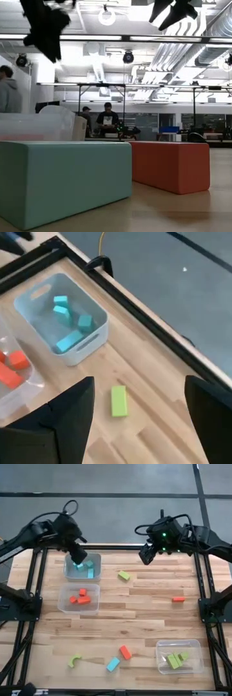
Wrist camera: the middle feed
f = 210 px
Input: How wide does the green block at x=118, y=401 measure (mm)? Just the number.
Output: 33
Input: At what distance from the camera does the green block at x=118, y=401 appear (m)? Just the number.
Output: 0.424
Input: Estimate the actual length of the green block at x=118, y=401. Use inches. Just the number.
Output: 2.5
